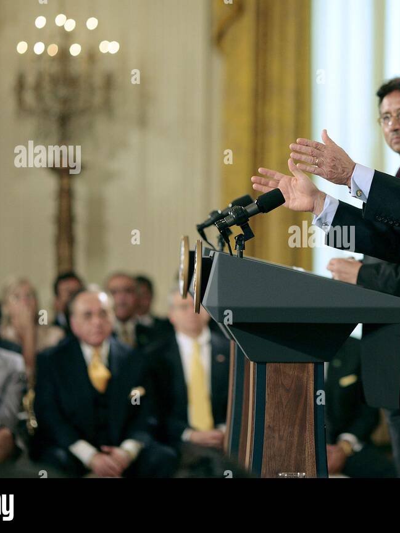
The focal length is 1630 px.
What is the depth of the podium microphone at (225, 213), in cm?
423.6
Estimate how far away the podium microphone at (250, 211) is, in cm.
403.5
